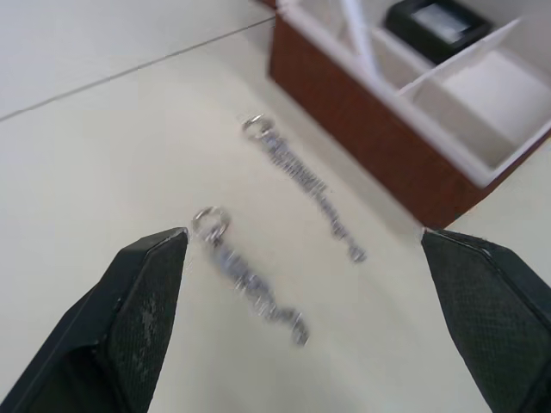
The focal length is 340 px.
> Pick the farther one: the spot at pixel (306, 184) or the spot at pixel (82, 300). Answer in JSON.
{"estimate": "spot at pixel (306, 184)"}
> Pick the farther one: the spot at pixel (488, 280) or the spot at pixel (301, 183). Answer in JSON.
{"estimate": "spot at pixel (301, 183)"}
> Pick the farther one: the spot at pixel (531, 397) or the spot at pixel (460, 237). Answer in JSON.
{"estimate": "spot at pixel (460, 237)"}
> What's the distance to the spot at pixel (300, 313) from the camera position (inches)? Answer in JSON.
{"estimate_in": 6.9}
